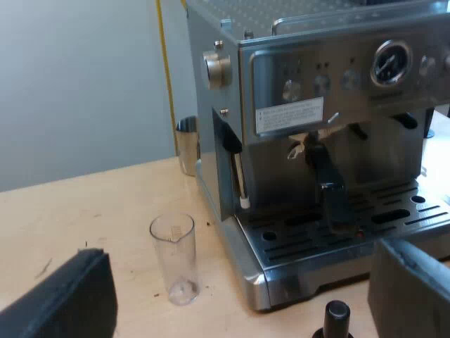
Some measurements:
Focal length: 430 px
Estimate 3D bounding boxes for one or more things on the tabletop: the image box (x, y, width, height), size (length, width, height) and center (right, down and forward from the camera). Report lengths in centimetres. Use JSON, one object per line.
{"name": "clear measuring cup", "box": [150, 213, 50, 92], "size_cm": [5.1, 4.9, 11.4], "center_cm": [-5.6, 11.4, 51.6]}

